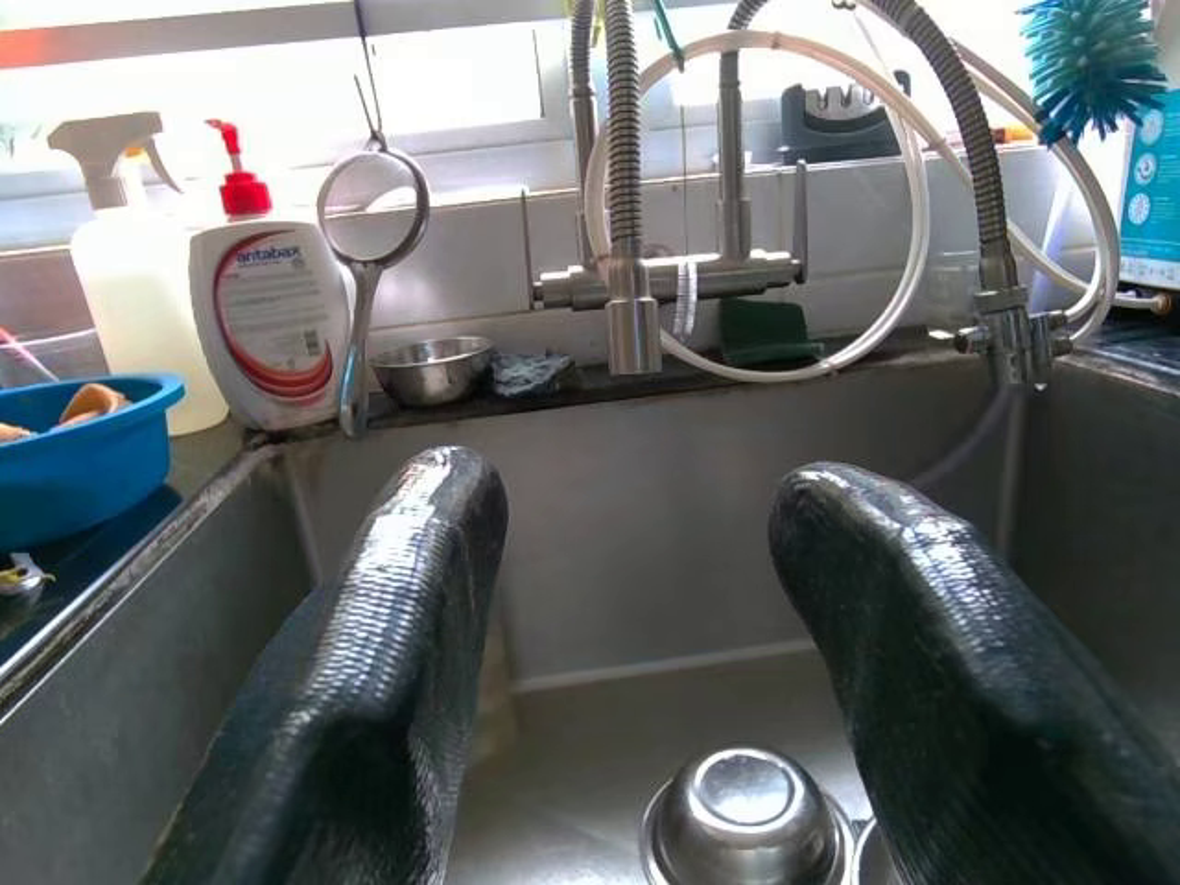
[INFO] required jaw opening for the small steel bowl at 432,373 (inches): 2.9
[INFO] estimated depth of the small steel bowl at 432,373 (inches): 19.2
